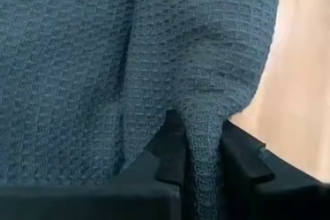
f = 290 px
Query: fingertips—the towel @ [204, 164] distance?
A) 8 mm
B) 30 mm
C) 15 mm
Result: B
